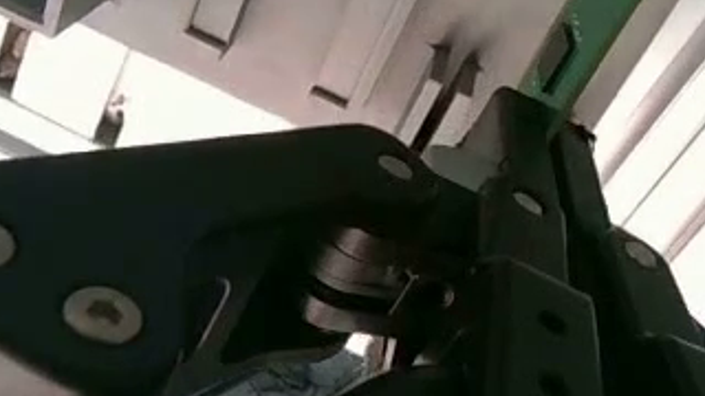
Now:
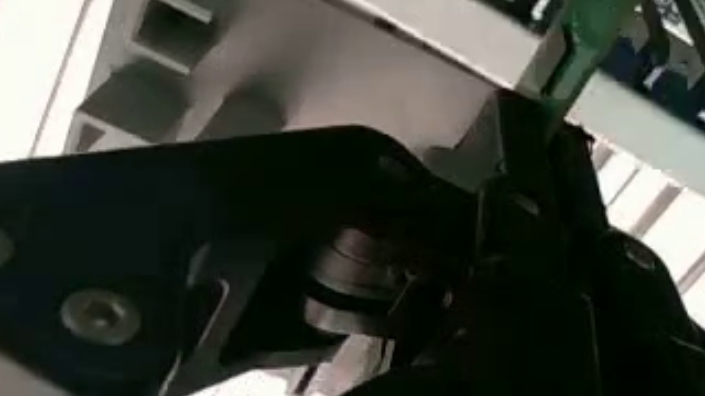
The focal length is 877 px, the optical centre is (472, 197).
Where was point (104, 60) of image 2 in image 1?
out of view
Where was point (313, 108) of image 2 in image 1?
out of view
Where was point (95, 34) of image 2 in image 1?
out of view
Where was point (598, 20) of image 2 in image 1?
moved
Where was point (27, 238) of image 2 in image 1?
on the gripper
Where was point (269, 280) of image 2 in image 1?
on the gripper
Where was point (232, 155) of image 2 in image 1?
on the gripper
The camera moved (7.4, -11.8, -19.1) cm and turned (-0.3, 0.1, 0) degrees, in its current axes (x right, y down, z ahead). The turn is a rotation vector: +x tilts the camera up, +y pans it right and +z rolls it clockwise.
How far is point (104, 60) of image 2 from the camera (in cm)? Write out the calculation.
Match in image 1: out of view, so can't triangulate
Depth by eye: about 40.4 cm
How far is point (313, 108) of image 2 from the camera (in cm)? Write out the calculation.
Match in image 1: out of view, so can't triangulate
Depth by eye: about 41.0 cm
